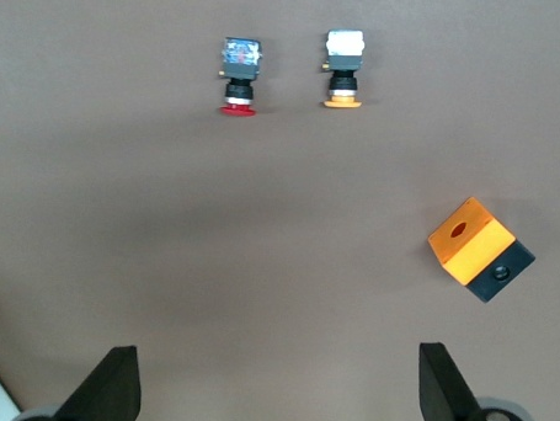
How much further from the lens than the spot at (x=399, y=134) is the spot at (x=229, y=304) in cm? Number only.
8.9

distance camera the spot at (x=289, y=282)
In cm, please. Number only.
58.3

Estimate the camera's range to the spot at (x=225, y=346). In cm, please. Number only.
62.1

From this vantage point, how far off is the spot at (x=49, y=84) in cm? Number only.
52.5

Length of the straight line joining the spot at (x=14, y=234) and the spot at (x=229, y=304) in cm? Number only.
27.1

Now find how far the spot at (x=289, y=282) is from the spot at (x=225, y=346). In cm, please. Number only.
12.3

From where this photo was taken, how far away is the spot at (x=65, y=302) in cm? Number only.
61.6

